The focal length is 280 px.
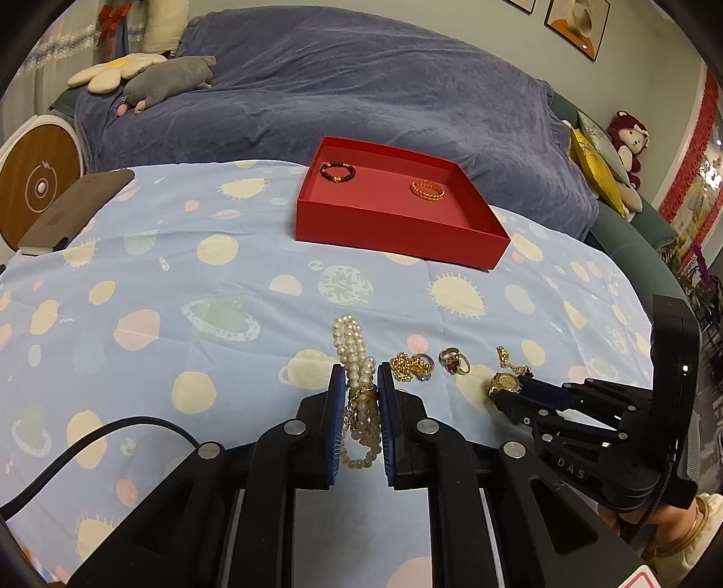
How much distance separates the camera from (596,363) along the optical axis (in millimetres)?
264

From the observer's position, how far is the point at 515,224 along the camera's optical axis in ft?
1.516

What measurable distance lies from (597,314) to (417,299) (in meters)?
0.335

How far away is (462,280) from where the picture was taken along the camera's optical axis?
30.3cm

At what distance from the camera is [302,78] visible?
0.902 metres

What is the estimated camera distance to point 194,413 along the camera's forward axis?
153 mm

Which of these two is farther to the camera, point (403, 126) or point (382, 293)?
point (403, 126)

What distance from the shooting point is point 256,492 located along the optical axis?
5.1cm

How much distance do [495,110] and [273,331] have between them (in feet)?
4.665

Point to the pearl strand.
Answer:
(355, 362)

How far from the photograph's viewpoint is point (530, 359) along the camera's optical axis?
247 mm

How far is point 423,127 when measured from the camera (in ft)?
2.633

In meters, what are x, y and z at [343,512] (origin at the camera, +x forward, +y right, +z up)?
(0.133, -0.012, -0.132)

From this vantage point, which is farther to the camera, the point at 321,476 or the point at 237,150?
the point at 237,150

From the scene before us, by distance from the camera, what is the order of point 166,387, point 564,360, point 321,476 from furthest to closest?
point 564,360 → point 166,387 → point 321,476

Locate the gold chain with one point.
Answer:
(407, 365)

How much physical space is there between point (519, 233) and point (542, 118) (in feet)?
4.199

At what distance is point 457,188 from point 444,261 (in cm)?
20.2

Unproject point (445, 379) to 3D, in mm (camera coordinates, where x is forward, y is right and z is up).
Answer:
(214, 68, -69)
